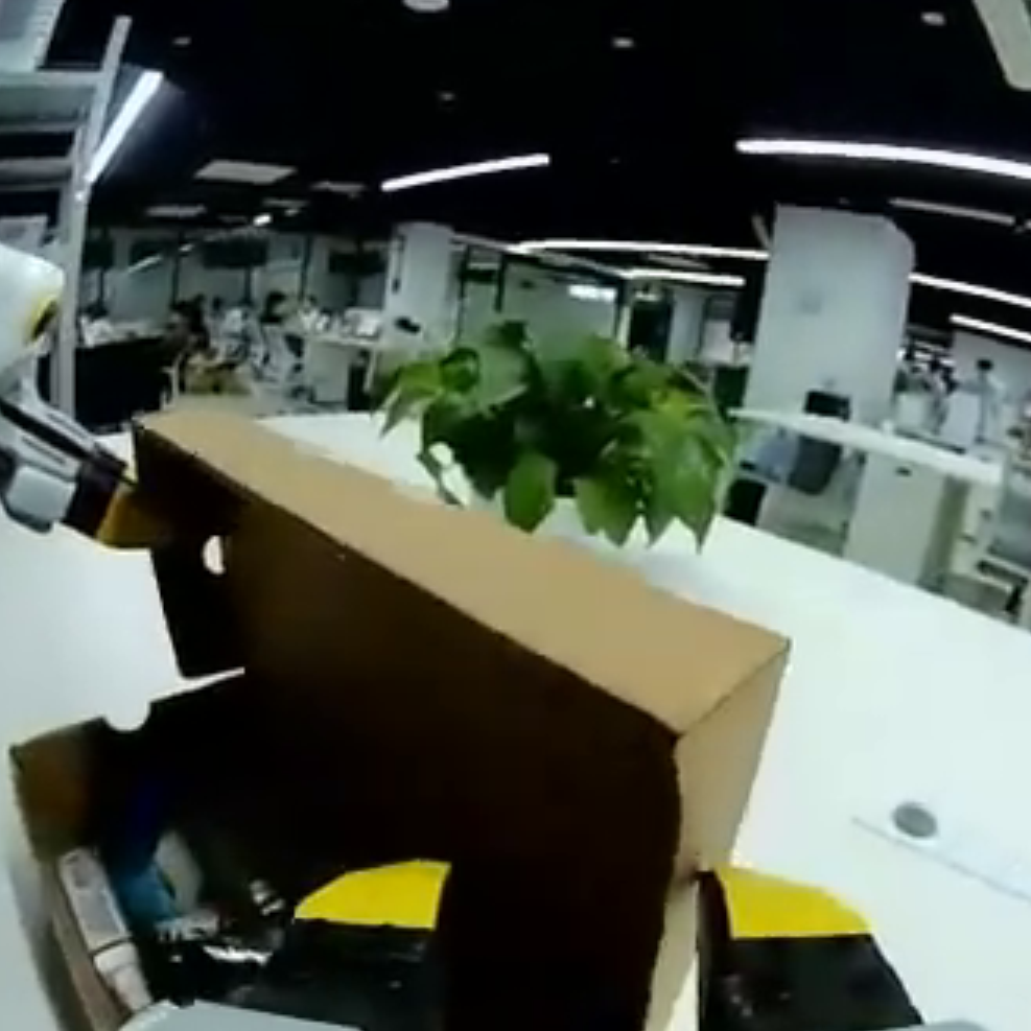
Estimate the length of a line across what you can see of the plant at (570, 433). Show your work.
Physical size ≈ 36.9 cm
Edges: (378, 402), (734, 461)
Apparent size = √((734 - 378)² + (461 - 402)²) = 361 px
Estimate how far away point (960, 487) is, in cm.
289.4
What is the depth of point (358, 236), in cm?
563.1
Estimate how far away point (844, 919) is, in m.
0.08
